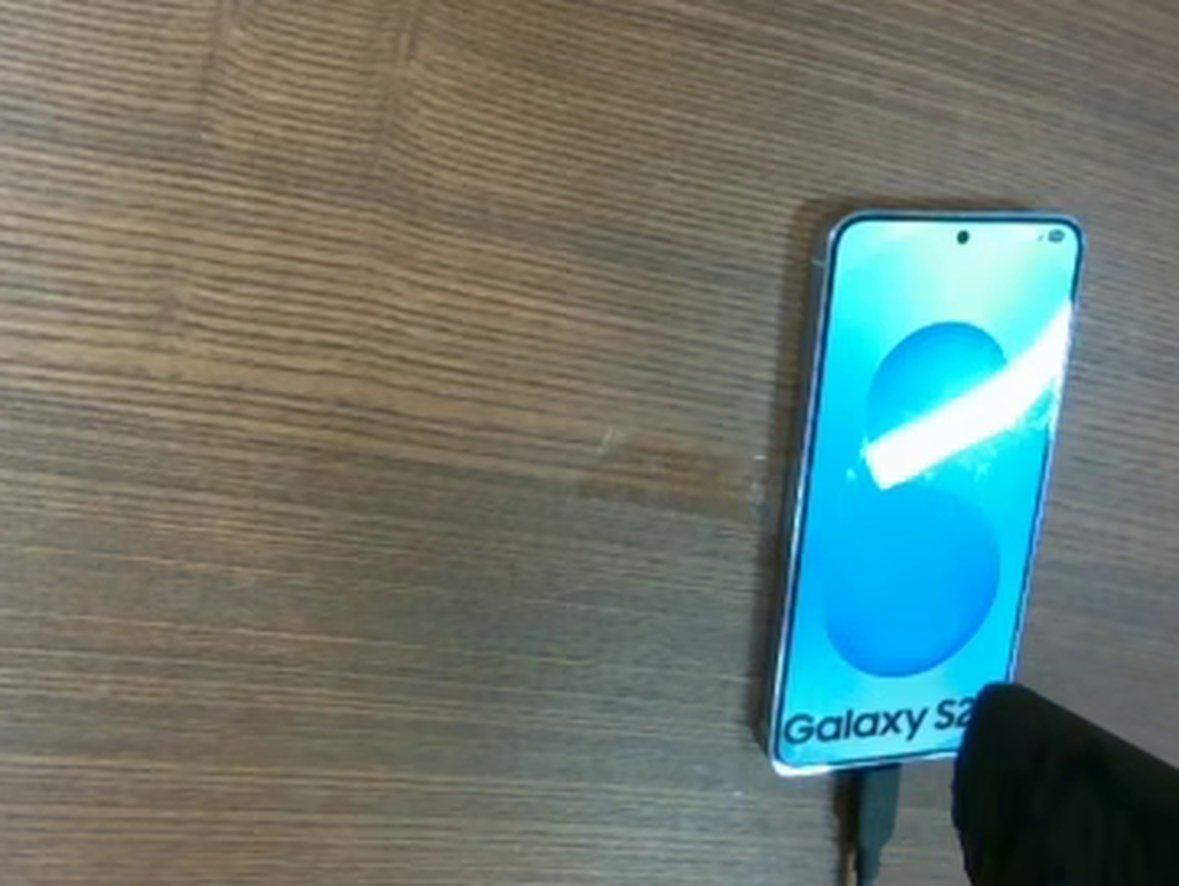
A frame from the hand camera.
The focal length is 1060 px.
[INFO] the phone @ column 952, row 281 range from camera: 25.1 cm.
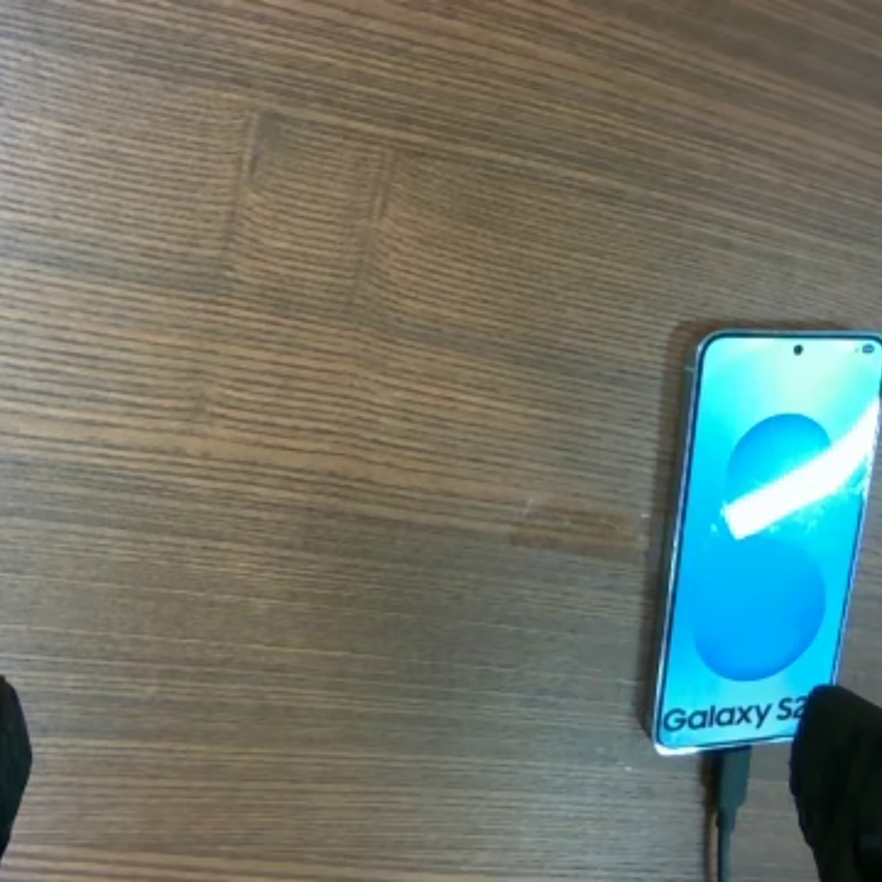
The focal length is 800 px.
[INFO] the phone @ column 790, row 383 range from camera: 25.1 cm.
